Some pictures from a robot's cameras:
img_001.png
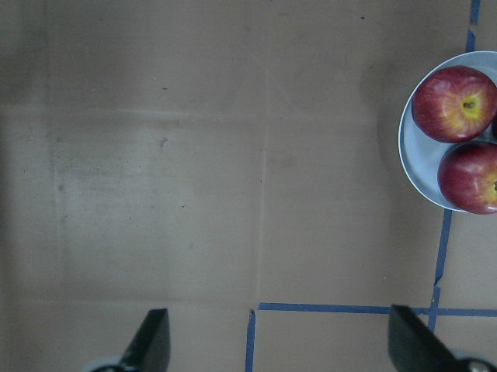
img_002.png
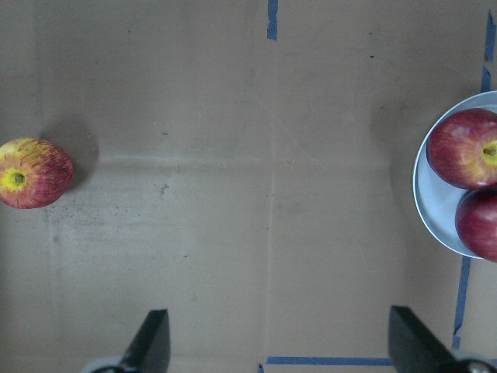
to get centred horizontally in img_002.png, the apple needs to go right.
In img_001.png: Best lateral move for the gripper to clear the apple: left.
